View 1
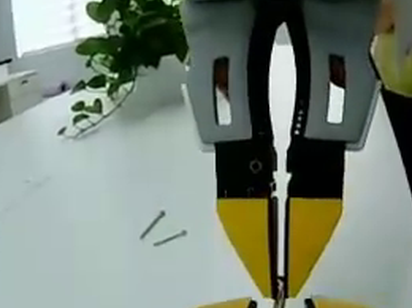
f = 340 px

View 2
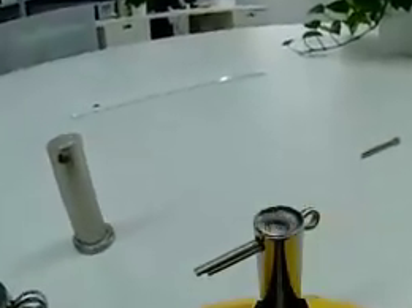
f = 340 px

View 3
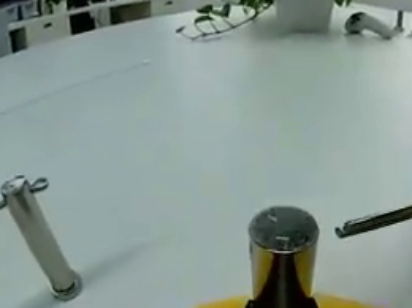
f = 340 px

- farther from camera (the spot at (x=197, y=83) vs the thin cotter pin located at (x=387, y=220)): spot at (x=197, y=83)
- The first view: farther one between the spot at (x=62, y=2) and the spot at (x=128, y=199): spot at (x=62, y=2)
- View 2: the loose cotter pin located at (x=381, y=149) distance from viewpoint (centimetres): 25.1
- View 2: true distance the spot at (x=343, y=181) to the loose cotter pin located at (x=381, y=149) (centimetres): 6.5
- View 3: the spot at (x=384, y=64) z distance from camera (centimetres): 46.9
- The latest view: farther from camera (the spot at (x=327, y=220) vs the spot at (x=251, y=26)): spot at (x=251, y=26)
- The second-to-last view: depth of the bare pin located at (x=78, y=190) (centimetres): 16.4
